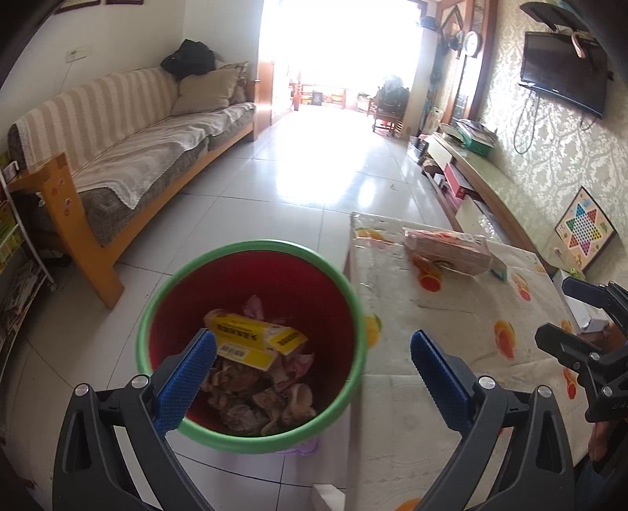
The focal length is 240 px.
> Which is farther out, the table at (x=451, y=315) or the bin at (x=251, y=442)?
The table.
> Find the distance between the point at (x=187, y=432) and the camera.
13.6 cm.
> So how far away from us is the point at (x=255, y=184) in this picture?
136.7 cm.
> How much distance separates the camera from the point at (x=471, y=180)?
107.6 cm.
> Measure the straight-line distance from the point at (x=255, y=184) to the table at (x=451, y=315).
132.7 cm.
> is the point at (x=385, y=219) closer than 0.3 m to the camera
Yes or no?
No.
